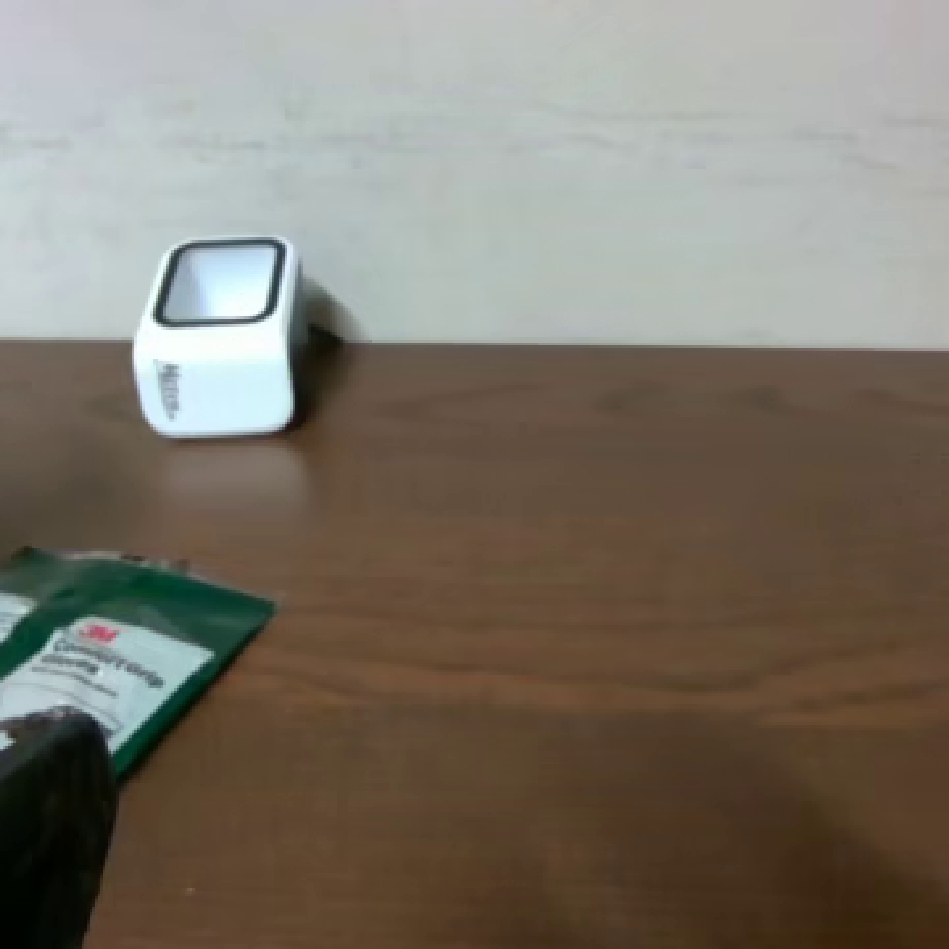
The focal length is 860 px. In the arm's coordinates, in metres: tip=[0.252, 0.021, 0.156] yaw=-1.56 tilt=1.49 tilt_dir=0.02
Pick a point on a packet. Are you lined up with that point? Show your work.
Packet: at (96, 633)
Going straight down, the gripper lands: below the image
Gap right in the image ≈ -0.176 m
Gap up in the image ≈ 0.192 m
Image right, in the arm's axes = (cos(yaw), sin(yaw)) = (cos(-1.56), sin(-1.56)) = (0.011, -1.000)
Image up, in the arm's axes = (-sin(yaw), cos(yaw)) = (1.000, 0.011)
Move = gap right × image right + gap up × image up = -0.176 × (0.011, -1.000) + 0.192 × (1.000, 0.011) = (0.190, 0.178) m
New position = tip + move = (0.252, 0.021) + (0.190, 0.178) = (0.442, 0.199) m
Length of the move = √(0.190² + 0.178²) = 0.260 m
Lined up (within 0.02 m)? 0.260 ≥ 0.02, so no
